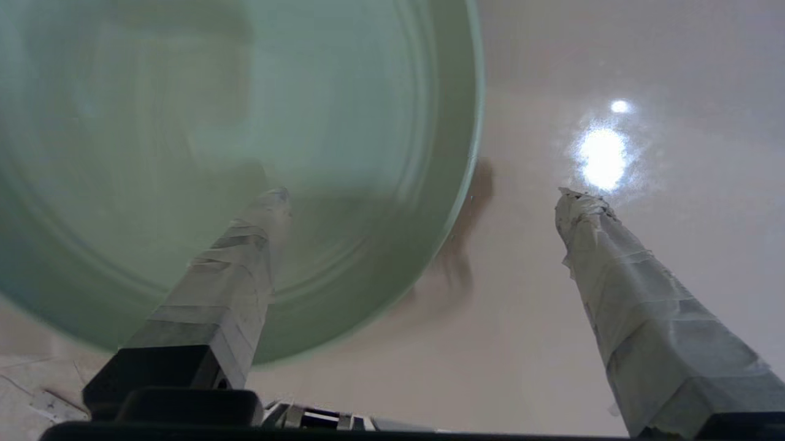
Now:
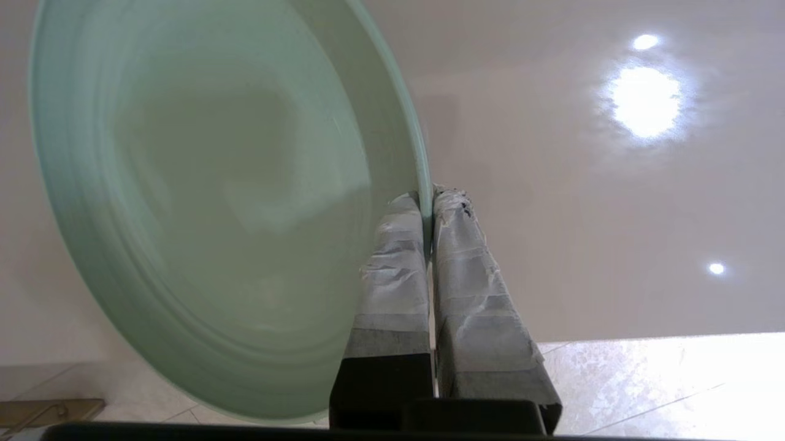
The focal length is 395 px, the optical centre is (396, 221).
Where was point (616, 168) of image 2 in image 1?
[733, 293]
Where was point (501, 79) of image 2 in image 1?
[649, 152]
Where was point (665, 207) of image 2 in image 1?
[767, 350]
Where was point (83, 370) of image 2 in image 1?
out of view
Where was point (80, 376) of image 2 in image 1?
out of view
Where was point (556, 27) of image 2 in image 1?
[738, 109]
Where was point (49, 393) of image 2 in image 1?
out of view
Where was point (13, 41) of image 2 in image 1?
out of view
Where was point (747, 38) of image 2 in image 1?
out of view
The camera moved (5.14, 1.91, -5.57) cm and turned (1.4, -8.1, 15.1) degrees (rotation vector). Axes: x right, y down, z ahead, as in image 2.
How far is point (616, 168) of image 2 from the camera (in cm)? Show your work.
Match in image 1: (733, 293)
Lens distortion: small
Corrected for the turn = (733, 293) rotated by (-1.4, 8.1, -15.1) degrees = (854, 202)
Shift in x = 854 - 616 = 238 px
Pixels from centre = 854 - 396 = 458 px
Depth = (focal length * move right - pixels from centre * move ahead) / shift = (395 * 5.14 - 458 * (-5.57)) / 238 = (2030.3 - (-2551.06)) / 238 = 4581.36 / 238 = 19.2 cm
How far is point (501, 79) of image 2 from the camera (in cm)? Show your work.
Match in image 1: (649, 152)
Lens distortion: small
Corrected for the turn = (649, 152) rotated by (-1.4, 8.1, -15.1) degrees = (704, 78)
Shift in x = 704 - 501 = 203 px
Pixels from centre = 704 - 396 = 308 px
Depth = (focal length * move right - pixels from centre * move ahead) / shift = (395 * 5.14 - 308 * (-5.57)) / 203 = (2030.3 - (-1715.56)) / 203 = 3745.86 / 203 = 18.5 cm
